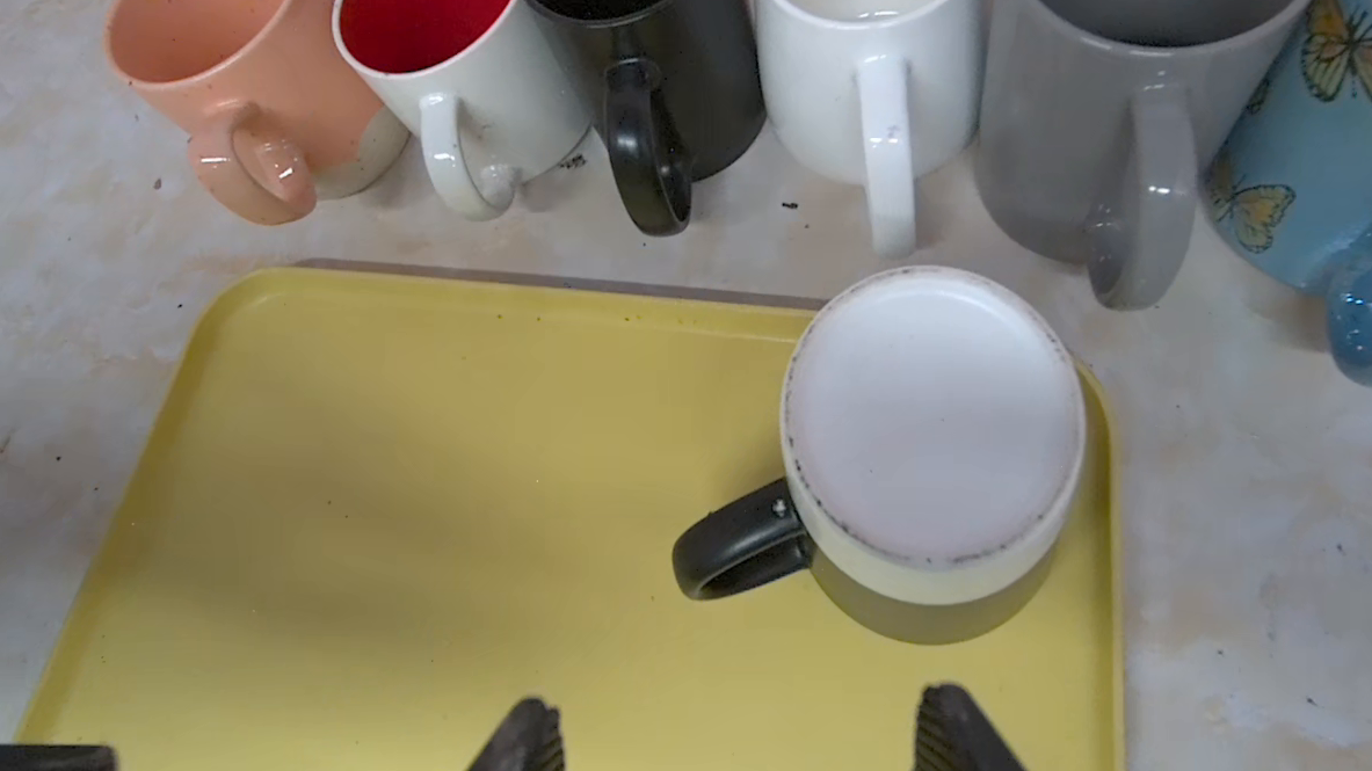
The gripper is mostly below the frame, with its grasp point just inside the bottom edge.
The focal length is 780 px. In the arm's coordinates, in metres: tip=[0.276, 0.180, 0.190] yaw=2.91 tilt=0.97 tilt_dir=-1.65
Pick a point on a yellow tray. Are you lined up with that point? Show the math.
Yellow tray: at (379, 472)
Spot straight below the gripper: (850, 730)
Offset right in the picture ≈ -0.181 m
Offset up in the picture ≈ 0.088 m
Picture right, in the arm's axes = (cos(yaw), sin(yaw)) = (cos(2.91), sin(2.91)) = (-0.973, 0.230)
Picture up, in the arm's axes = (-sin(yaw), cos(yaw)) = (-0.230, -0.973)
Move = offset right × picture right + offset up × picture up = -0.181 × (-0.973, 0.230) + 0.088 × (-0.230, -0.973) = (0.156, -0.127) m
New position = tip + move = (0.276, 0.180) + (0.156, -0.127) = (0.432, 0.053) m
Distance to move = √(0.156² + (-0.127)²) = 0.201 m
Lined up (within 0.02 m)? 0.201 ≥ 0.02, so no
